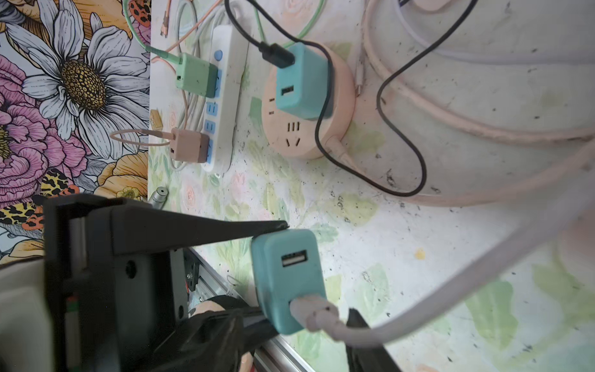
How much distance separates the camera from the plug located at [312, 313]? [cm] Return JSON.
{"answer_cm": 7.7}
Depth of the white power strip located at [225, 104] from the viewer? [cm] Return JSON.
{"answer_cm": 30.9}
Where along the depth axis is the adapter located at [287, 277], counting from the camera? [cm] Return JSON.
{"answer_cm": 9.2}
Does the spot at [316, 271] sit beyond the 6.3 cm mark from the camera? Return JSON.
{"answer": true}
